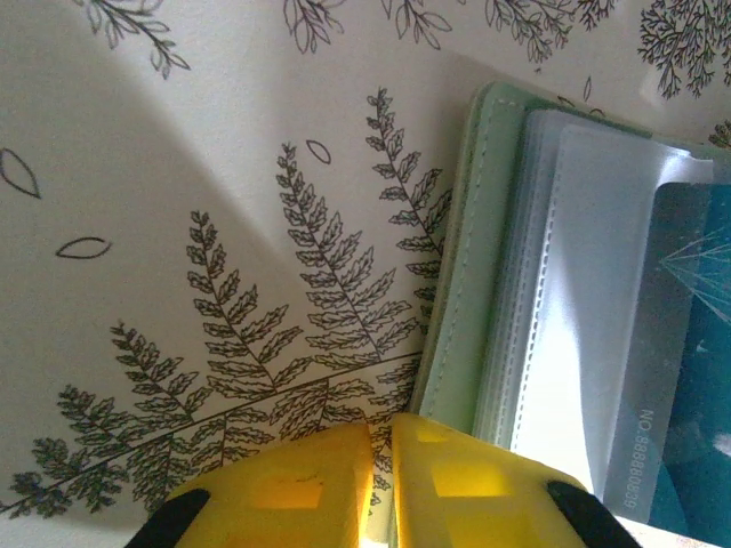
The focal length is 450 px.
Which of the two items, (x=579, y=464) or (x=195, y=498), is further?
(x=579, y=464)

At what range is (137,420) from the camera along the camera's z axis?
0.072 metres

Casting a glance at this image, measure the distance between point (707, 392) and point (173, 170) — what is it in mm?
118

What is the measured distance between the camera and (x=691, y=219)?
97mm

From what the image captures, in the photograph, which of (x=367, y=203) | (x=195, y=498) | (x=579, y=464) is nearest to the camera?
(x=195, y=498)

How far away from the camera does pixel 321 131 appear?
2.98 inches

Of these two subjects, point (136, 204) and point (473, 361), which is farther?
point (473, 361)

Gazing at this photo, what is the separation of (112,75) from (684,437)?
0.437ft

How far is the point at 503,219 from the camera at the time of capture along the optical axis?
0.270 ft

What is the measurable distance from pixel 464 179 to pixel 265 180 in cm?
3.6

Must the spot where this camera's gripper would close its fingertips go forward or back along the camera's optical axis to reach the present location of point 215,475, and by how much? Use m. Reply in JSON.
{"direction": "back", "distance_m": 0.025}

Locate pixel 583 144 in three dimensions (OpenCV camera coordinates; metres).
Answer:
(0.040, -0.024, 0.082)

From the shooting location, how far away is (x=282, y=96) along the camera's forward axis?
72mm

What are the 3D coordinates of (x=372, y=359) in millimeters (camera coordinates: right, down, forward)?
(1, 17, 89)

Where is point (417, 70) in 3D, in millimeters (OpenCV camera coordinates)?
(9, -37, 81)

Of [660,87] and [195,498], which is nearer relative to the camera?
[195,498]

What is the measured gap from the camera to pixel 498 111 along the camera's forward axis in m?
0.082

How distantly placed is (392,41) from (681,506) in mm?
122

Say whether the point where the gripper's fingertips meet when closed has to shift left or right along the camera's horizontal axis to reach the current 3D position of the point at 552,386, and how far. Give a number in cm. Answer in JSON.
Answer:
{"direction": "right", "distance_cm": 3.6}

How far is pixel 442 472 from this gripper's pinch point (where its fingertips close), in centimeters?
2.4

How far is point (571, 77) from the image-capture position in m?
0.097

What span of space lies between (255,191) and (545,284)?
5.6 centimetres

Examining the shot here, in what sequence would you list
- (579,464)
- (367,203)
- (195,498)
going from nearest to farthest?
(195,498), (367,203), (579,464)

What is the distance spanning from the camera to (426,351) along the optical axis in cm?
9.1

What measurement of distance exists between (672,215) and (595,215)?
0.025 m

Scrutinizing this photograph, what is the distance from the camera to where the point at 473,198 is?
81 millimetres

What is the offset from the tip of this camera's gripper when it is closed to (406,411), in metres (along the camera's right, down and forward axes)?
(0.006, -0.005, 0.002)
